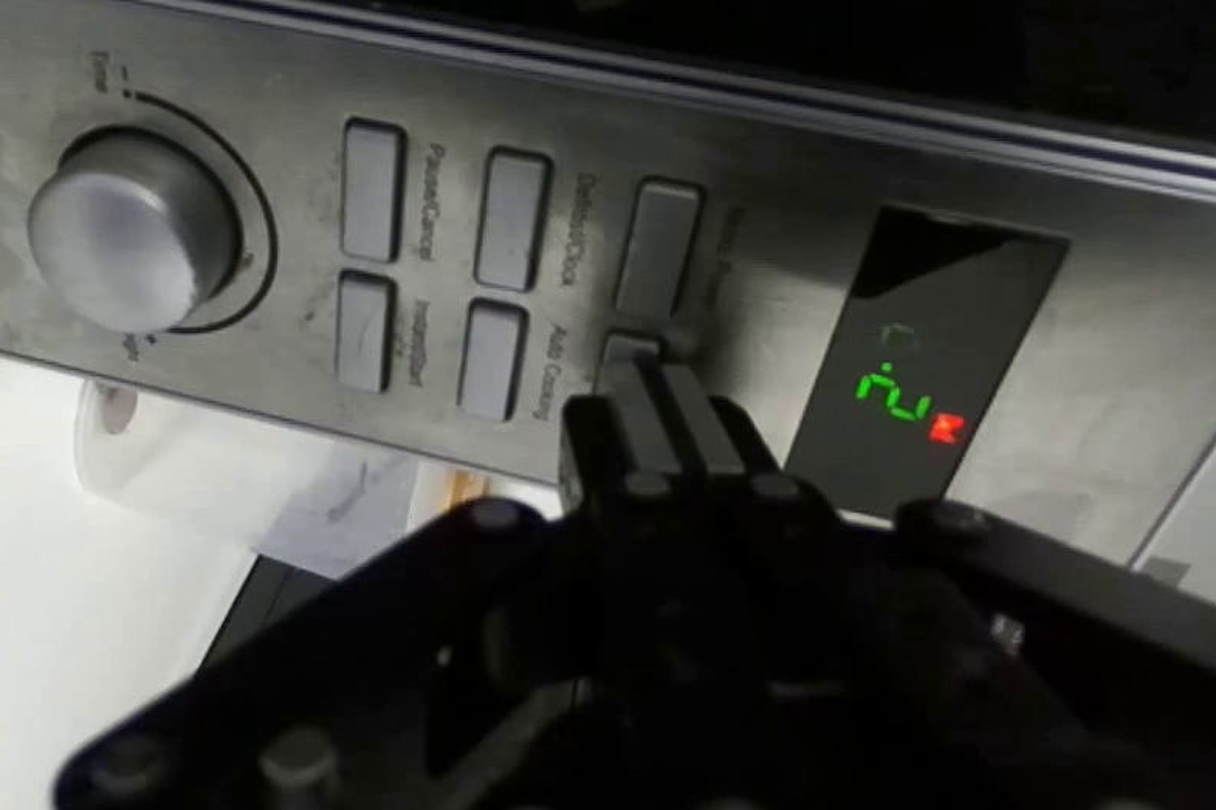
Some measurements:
Edge to edge, how wide is the round knob at (x=135, y=225) (inches)? No need to be exact. Leave out the unit.
1
